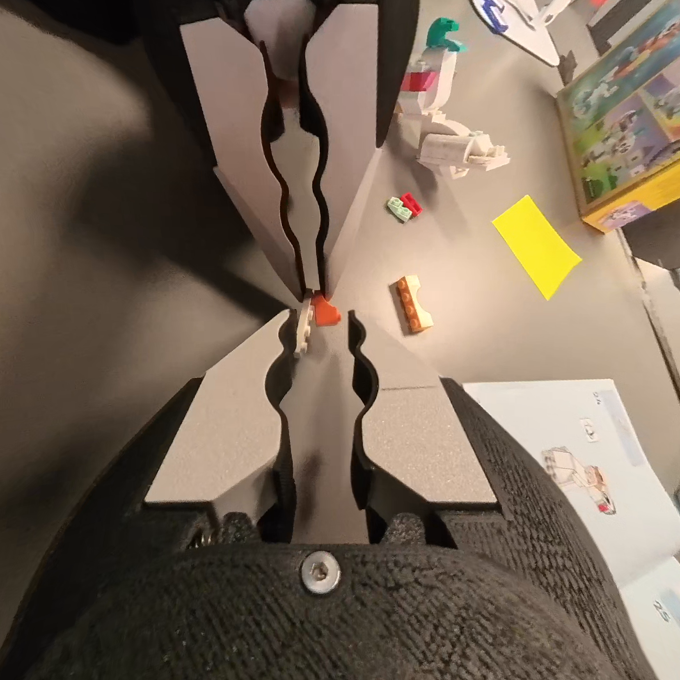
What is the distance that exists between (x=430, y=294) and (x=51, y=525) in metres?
0.203

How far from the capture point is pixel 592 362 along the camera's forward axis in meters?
0.278

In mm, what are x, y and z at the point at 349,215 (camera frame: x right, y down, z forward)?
(3, -50, 133)

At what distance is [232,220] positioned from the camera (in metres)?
0.159

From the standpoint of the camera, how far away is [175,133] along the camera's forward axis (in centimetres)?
15.8

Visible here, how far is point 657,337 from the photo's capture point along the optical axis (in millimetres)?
353

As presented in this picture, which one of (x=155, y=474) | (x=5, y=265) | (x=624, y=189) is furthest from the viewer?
(x=624, y=189)

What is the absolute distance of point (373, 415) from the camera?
0.083 meters

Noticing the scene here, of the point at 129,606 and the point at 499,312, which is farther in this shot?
the point at 499,312

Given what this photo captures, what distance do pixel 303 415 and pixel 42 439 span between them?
91mm

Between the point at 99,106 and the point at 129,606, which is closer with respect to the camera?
the point at 129,606

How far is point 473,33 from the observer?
36.7cm

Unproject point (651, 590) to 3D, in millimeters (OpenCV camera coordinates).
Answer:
(193, 156, 215)

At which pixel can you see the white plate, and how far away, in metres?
(303, 326), 0.143 metres

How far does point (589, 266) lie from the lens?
330 mm

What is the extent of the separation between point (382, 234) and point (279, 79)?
9.4 centimetres

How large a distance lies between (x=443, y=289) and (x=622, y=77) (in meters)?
0.349

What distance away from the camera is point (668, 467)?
283 mm
